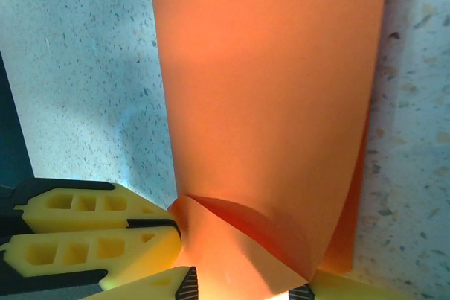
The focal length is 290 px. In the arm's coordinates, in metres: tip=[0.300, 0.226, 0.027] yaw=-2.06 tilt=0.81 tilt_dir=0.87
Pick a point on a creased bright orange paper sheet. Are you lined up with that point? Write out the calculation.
Creased bright orange paper sheet: at (268, 68)
Spot straight below the gripper: (270, 263)
Gap right in the image ≈ -0.007 m
Gap up in the image ≈ 0.064 m
Image right, in the arm's axes = (cos(yaw), sin(yaw)) = (cos(-2.06), sin(-2.06)) = (-0.470, -0.883)
Image up, in the arm's axes = (-sin(yaw), cos(yaw)) = (0.883, -0.470)
Move = gap right * image right + gap up * image up = -0.007 * (-0.470, -0.883) + 0.064 * (0.883, -0.470) = (0.060, -0.024) m
Target = tip + move = (0.300, 0.226) + (0.060, -0.024) = (0.360, 0.202) m
Length of the move = sqrt(0.060^2 + (-0.024)^2) = 0.065 m
Lined up (within 0.02 m)? 0.065 >= 0.02, so no
